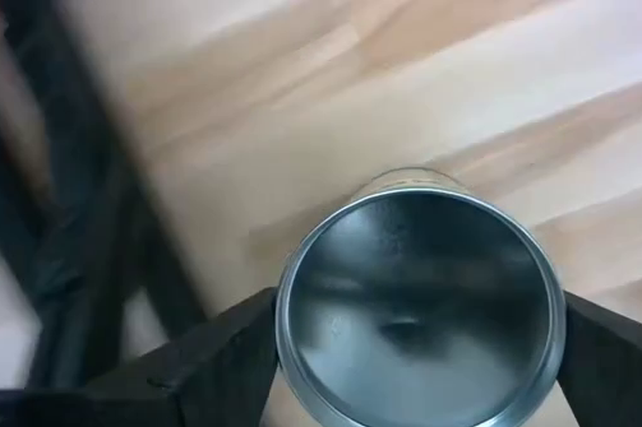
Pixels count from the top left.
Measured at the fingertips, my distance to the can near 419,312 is 5 mm.
